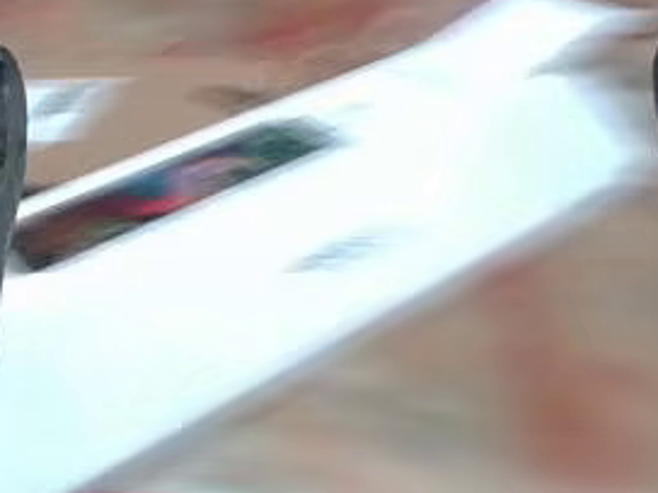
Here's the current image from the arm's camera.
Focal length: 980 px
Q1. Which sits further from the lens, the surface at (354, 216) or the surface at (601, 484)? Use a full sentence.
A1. Of the two, the surface at (601, 484) and the surface at (354, 216), the farther is the surface at (354, 216).

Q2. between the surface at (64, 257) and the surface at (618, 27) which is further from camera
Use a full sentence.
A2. Depth comparison of the surface at (64, 257) and the surface at (618, 27): the farther is the surface at (618, 27).

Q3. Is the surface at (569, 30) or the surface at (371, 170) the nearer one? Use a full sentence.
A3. Between the surface at (371, 170) and the surface at (569, 30), the nearer to the camera turns out to be the surface at (371, 170).

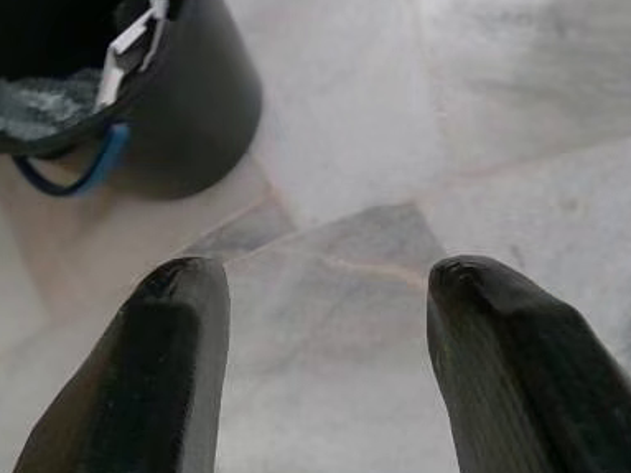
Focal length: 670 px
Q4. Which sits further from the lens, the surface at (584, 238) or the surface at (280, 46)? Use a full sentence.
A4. Of the two, the surface at (280, 46) and the surface at (584, 238), the farther is the surface at (280, 46).

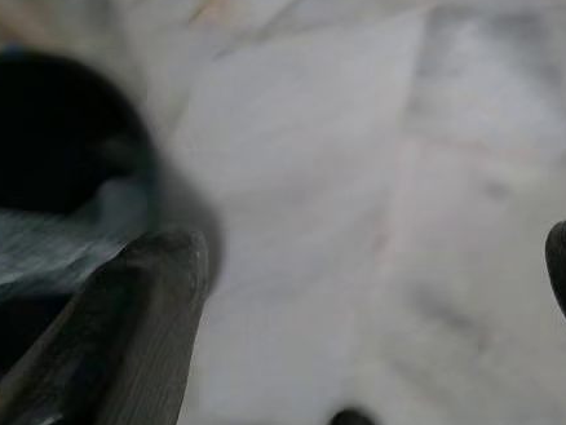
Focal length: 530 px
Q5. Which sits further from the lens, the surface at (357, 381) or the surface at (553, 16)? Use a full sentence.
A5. Of the two, the surface at (553, 16) and the surface at (357, 381), the farther is the surface at (553, 16).

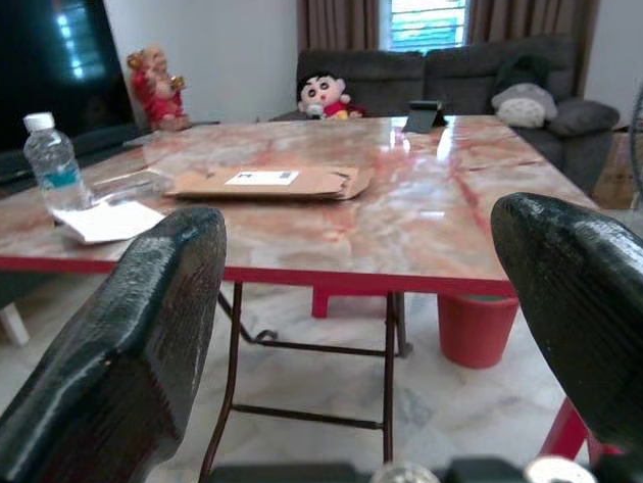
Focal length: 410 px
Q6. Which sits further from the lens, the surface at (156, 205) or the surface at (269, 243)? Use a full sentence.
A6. Of the two, the surface at (269, 243) and the surface at (156, 205), the farther is the surface at (156, 205).

